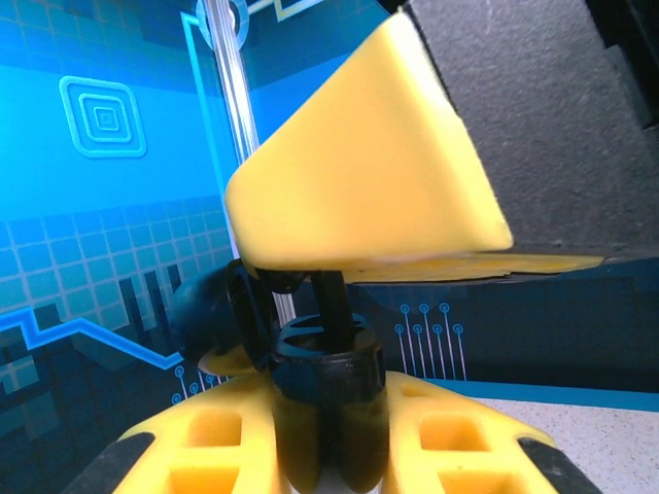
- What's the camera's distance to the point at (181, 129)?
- 0.712 meters.
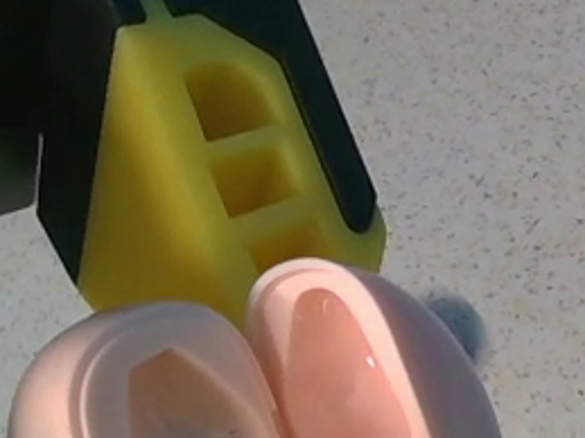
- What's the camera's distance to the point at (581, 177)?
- 0.406 meters.
